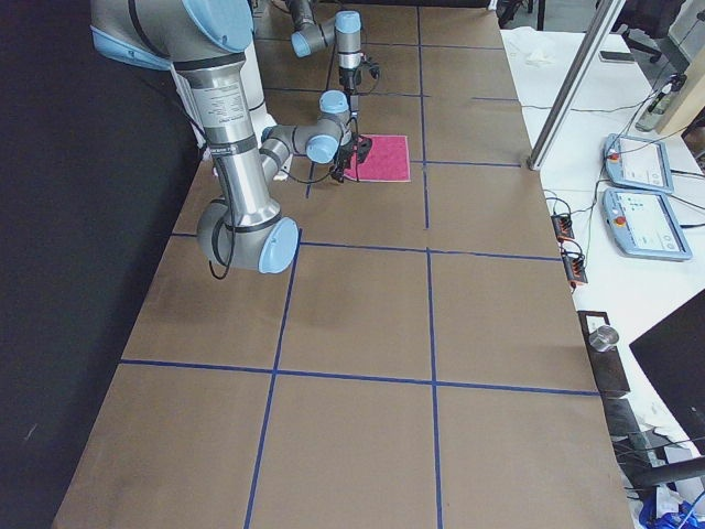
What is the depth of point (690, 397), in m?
0.860
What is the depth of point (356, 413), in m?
0.967
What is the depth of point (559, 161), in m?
1.627
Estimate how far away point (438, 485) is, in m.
0.882
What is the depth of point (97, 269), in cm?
106.0
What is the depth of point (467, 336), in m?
1.082
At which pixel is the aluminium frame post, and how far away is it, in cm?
(603, 27), 102.5 cm
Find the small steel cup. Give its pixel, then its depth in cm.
(604, 338), 109.7 cm
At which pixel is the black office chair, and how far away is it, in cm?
(654, 20), 297.6 cm
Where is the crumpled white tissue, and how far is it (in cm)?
(539, 61), 203.8 cm
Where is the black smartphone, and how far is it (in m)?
(609, 55), 2.065 m
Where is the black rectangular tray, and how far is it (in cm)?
(610, 376), 105.8 cm
